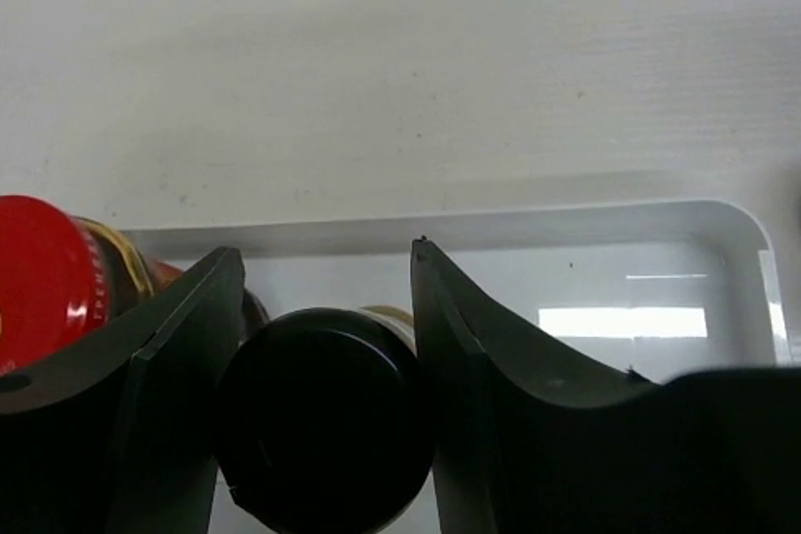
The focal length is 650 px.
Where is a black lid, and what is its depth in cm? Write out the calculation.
Location: (324, 441)
Opposite edges: (217, 450), (425, 403)
Span in the image = √((425 - 217)² + (450 - 403)²) = 213 px
Actual span ≈ 3.6 cm
Distance from the camera = focal length · actual span / span in the image = 650 · 3.6 / 213 = 11.0 cm
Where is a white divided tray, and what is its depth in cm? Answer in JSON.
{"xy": [660, 288], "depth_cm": 24.6}
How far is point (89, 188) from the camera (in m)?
0.340
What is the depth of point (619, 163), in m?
0.269
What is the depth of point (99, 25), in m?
0.377
